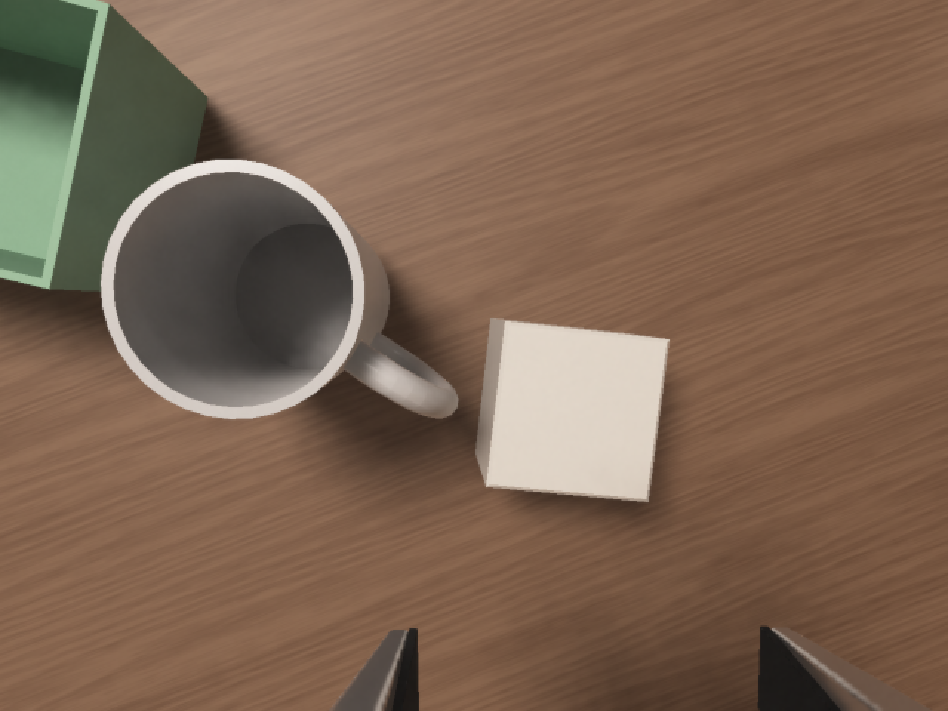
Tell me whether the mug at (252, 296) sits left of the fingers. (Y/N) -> Y
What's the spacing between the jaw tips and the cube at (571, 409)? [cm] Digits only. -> 10.8
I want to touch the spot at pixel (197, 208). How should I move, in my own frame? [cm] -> left 10.3, then up 10.1, then forward 6.5
